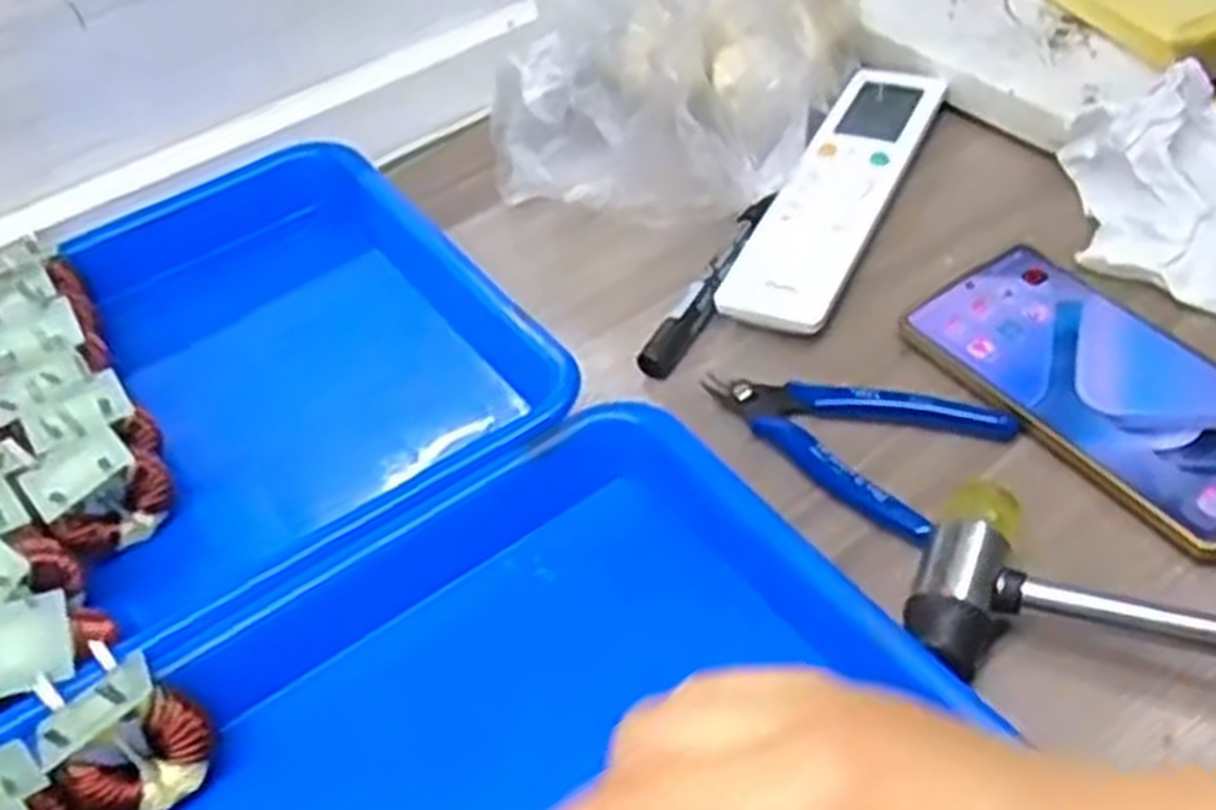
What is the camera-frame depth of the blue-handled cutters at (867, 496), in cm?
45.0
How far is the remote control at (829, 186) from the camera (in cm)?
53.3
